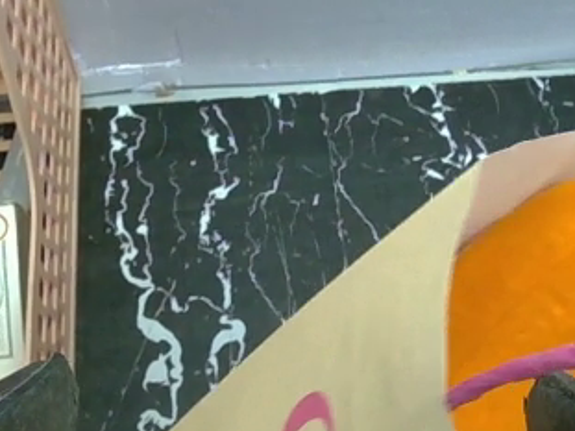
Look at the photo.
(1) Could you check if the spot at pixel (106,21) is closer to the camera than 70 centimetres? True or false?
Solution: True.
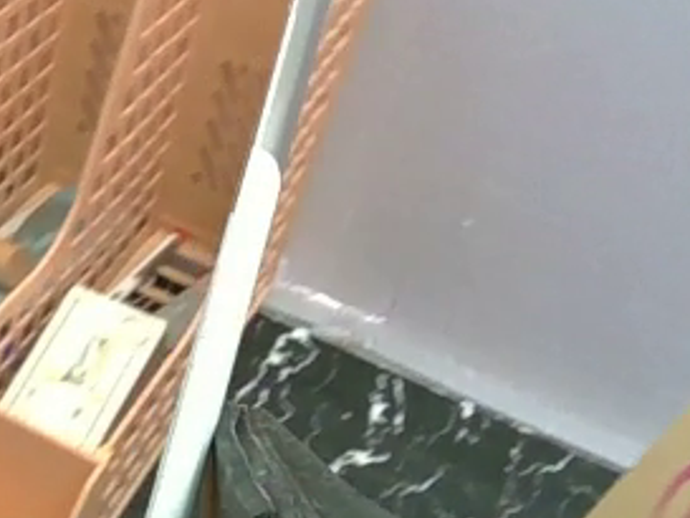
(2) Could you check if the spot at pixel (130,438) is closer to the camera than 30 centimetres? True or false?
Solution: False.
